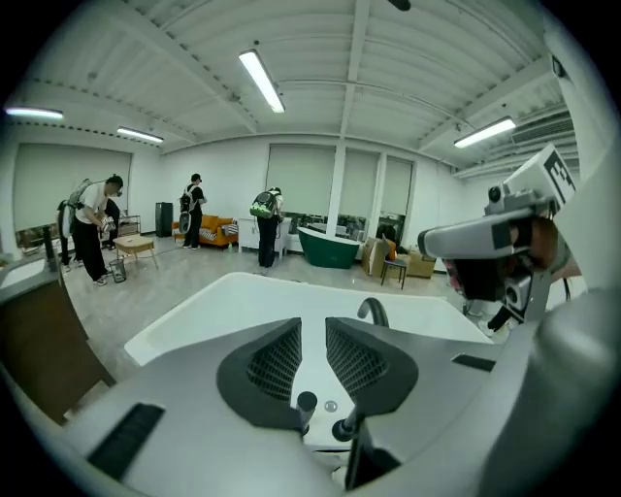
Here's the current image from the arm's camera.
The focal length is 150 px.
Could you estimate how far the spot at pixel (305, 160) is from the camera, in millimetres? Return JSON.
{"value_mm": 2939}
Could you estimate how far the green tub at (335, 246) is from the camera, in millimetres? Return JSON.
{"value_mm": 2513}
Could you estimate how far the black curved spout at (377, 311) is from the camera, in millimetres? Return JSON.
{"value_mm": 207}
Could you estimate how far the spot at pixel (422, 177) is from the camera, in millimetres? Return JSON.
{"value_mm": 2671}
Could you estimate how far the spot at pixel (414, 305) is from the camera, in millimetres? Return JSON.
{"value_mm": 786}
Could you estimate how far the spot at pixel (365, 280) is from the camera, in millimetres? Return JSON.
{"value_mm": 2319}
